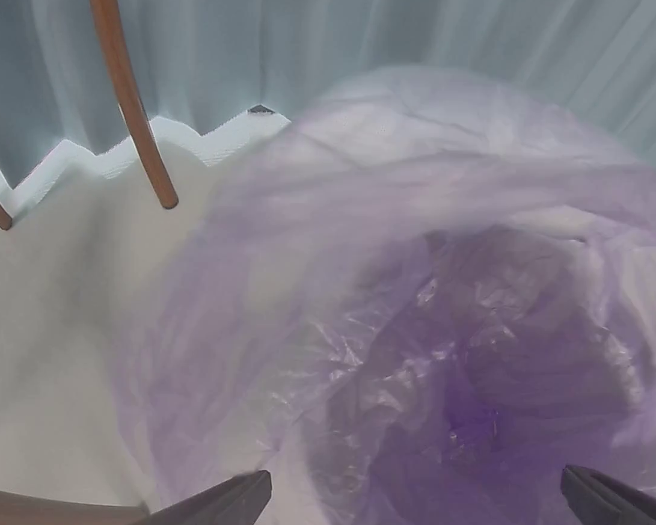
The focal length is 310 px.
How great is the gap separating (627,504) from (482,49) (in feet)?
2.544

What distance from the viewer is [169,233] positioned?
48.4cm

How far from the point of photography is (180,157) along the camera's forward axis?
596 millimetres

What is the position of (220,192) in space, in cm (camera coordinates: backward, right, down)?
(-53.7, -18.2, -11.9)

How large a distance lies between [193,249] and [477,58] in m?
0.665

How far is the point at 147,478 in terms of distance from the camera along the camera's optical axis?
0.916 feet

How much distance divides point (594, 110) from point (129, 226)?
1.068m

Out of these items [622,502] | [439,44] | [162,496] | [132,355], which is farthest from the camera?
[439,44]

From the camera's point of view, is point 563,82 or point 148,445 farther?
point 563,82

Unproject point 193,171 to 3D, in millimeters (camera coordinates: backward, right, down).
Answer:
(-571, -247, -169)

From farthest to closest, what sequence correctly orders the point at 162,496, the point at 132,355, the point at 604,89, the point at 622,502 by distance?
the point at 604,89, the point at 132,355, the point at 162,496, the point at 622,502

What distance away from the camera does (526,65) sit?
0.511 metres

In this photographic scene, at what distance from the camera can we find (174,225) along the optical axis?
0.494 m

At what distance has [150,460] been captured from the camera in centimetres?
29.2

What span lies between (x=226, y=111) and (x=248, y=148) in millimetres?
84

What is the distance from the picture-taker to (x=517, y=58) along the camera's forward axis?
518 mm

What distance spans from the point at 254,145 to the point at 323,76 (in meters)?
0.187

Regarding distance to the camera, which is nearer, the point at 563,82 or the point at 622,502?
the point at 622,502

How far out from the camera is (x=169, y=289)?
424 millimetres

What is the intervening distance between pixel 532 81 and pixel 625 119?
313 mm

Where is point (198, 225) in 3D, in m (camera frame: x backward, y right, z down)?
(-0.493, -0.203, -0.060)

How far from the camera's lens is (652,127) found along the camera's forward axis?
0.602 metres

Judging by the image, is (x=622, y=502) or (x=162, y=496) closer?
(x=622, y=502)
